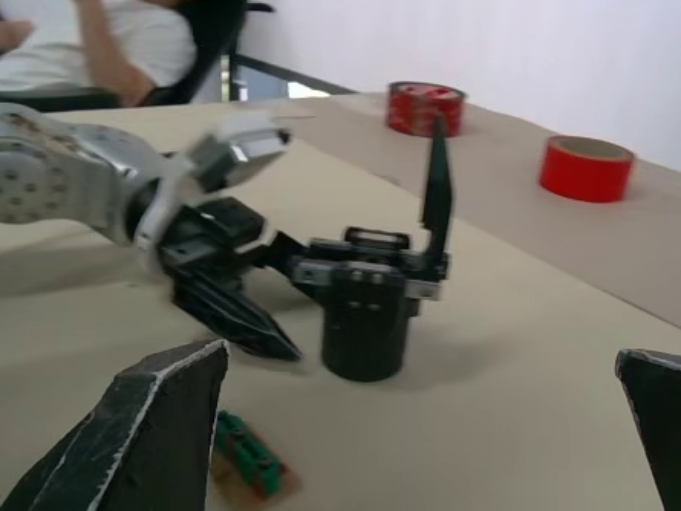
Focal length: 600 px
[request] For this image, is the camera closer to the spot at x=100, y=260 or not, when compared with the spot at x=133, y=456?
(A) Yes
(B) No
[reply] B
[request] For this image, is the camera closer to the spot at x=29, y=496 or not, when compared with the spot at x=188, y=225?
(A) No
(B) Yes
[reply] B
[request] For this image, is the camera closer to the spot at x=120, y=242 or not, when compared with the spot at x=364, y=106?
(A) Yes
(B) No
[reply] A
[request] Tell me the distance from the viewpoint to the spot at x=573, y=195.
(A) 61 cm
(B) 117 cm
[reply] A
